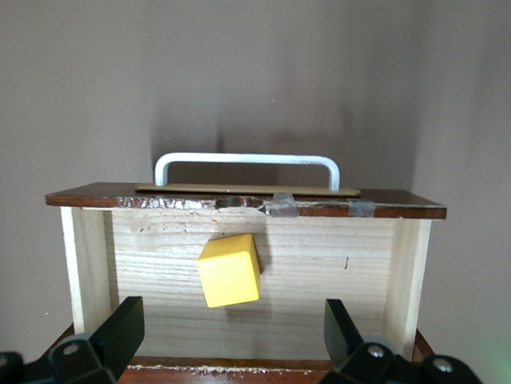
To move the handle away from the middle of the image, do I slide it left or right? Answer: left
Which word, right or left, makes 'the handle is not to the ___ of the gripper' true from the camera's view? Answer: right
